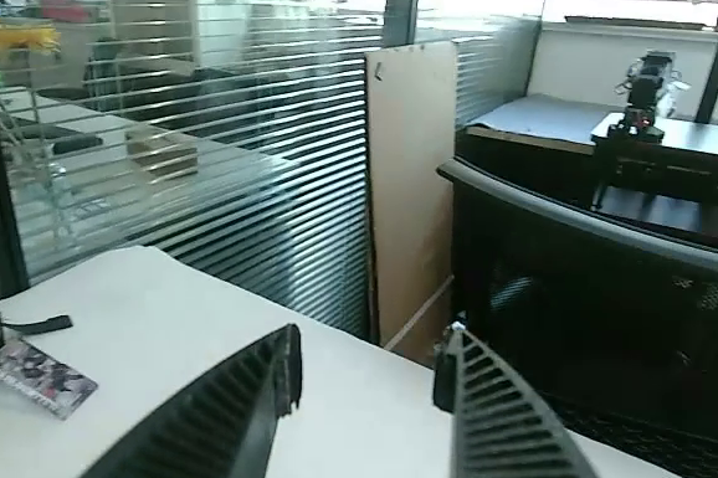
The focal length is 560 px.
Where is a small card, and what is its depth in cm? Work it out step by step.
Pixel: (37, 378)
Edge pixels: (24, 395), (49, 355)
Apparent span = sqrt((49 - 24)^2 + (395 - 355)^2) = 47 px
True span: about 4.7 cm
Distance from the camera = focal length * true span / apparent span = 560 * 4.7 / 47 = 56.0 cm
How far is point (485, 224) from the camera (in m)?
1.449
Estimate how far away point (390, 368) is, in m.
0.580
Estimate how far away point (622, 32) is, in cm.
155.1
